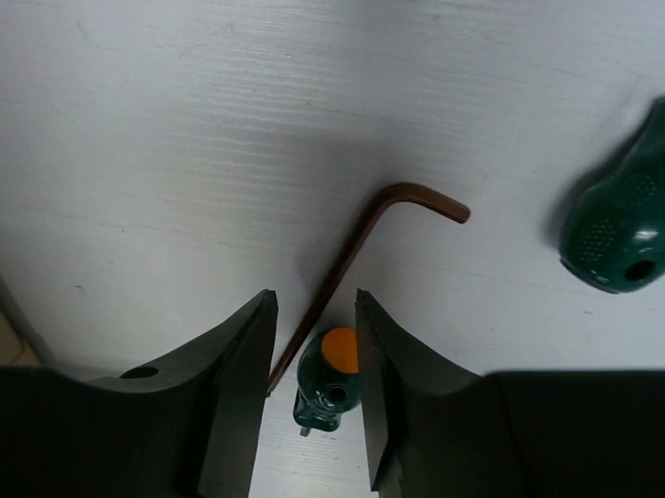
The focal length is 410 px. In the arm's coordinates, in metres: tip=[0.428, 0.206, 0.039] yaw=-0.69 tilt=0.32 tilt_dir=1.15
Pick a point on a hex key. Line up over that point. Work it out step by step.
Hex key: at (357, 249)
Spot straight below the gripper: (323, 261)
Gap right in the picture ≈ 0.014 m
Gap up in the picture ≈ 0.008 m
Picture right, in the arm's axes = (cos(yaw), sin(yaw)) = (cos(-0.69), sin(-0.69)) = (0.771, -0.637)
Picture up, in the arm's axes = (-sin(yaw), cos(yaw)) = (0.637, 0.771)
Move = gap right * picture right + gap up * picture up = 0.014 * (0.771, -0.637) + 0.008 * (0.637, 0.771) = (0.016, -0.003) m
Goal = tip + move = (0.428, 0.206) + (0.016, -0.003) = (0.444, 0.203) m
Length of the move = sqrt(0.016^2 + (-0.003)^2) = 0.016 m
Already lined up (within 0.02 m)? 0.016 < 0.02, so yes
